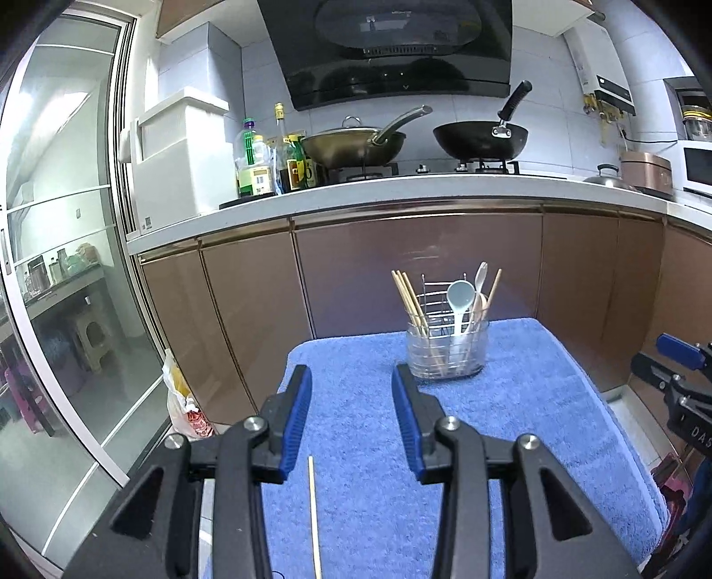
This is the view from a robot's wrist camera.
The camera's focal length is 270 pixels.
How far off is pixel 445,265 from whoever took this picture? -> Depth: 22 inches.
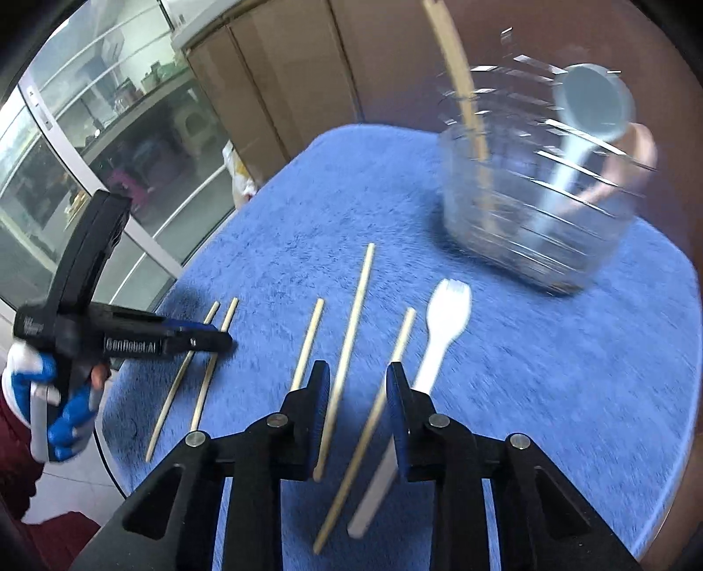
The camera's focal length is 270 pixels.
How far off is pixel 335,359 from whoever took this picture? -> Depth: 8 inches.
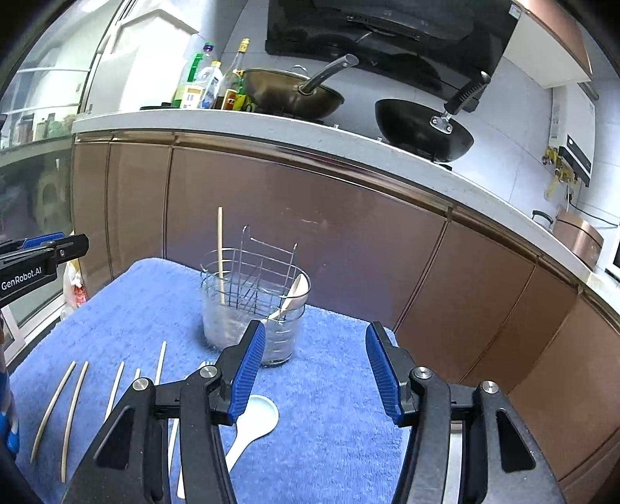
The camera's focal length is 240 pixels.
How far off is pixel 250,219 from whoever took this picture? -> Depth: 17 inches.
